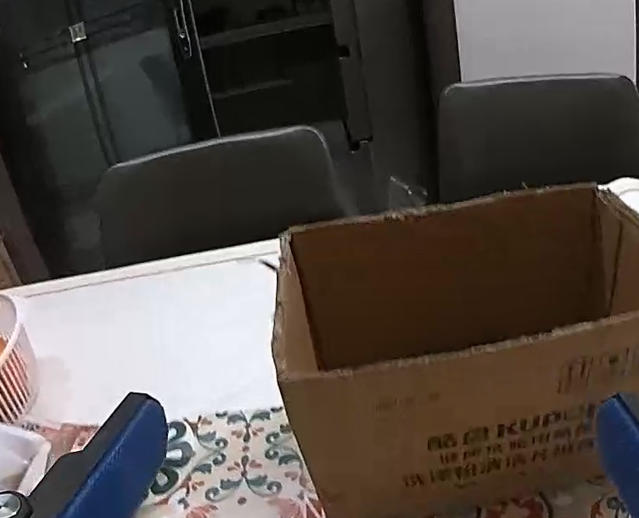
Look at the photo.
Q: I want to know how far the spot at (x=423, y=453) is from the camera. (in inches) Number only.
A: 10.2
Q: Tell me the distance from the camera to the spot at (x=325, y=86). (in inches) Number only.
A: 126.8
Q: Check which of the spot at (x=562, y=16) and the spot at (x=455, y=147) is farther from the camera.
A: spot at (x=562, y=16)
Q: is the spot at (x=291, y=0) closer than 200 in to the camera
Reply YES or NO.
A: YES.
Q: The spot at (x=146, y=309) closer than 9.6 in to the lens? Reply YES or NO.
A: NO.
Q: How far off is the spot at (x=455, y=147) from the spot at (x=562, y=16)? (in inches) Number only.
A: 32.6
